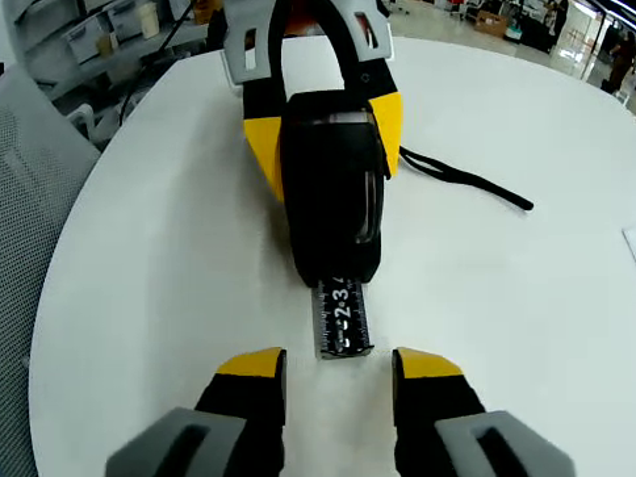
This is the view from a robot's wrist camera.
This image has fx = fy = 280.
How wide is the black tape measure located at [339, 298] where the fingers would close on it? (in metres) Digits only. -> 0.022
